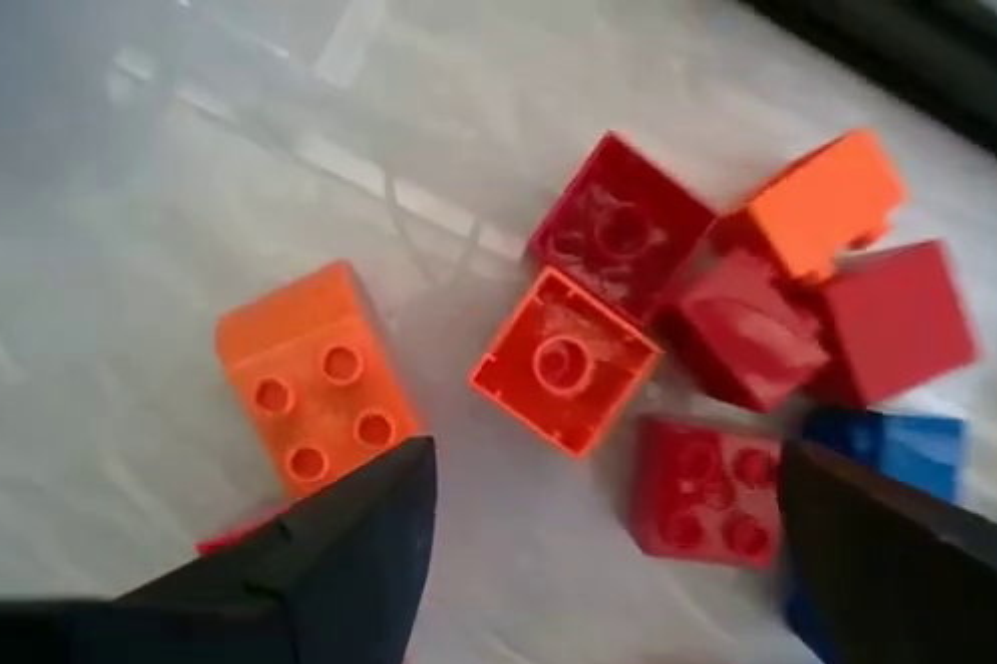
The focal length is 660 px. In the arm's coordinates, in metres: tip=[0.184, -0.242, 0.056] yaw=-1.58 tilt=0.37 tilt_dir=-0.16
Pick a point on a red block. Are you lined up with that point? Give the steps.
Red block: pixel (618, 233)
Going straight down, the gripper lands at: (584, 446)
Error right in the image ≈ 0.008 m
Error up in the image ≈ 0.048 m
Image right, in the arm's axes = (cos(yaw), sin(yaw)) = (cos(-1.58), sin(-1.58)) = (-0.009, -1.000)
Image up, in the arm's axes = (-sin(yaw), cos(yaw)) = (1.000, -0.009)
Move = error right × image right + error up × image up = 0.008 × (-0.009, -1.000) + 0.048 × (1.000, -0.009) = (0.048, -0.008) m
New position = tip + move = (0.184, -0.242) + (0.048, -0.008) = (0.232, -0.250) m
Length of the move = √(0.048² + (-0.008)²) = 0.049 m
Lined up (within 0.02 m)? 0.049 ≥ 0.02, so no
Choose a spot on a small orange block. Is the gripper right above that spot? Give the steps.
Small orange block: pixel (560, 372)
Going straight down, the gripper lands at: (584, 446)
Error right in the image ≈ -0.006 m
Error up in the image ≈ 0.016 m
Image right, in the arm's axes = (cos(yaw), sin(yaw)) = (cos(-1.58), sin(-1.58)) = (-0.009, -1.000)
Image up, in the arm's axes = (-sin(yaw), cos(yaw)) = (1.000, -0.009)
Move = error right × image right + error up × image up = -0.006 × (-0.009, -1.000) + 0.016 × (1.000, -0.009) = (0.016, 0.006) m
New position = tip + move = (0.184, -0.242) + (0.016, 0.006) = (0.200, -0.236) m
Length of the move = √(0.016² + 0.006²) = 0.017 m
Lined up (within 0.02 m)? 0.017 < 0.02, so yes
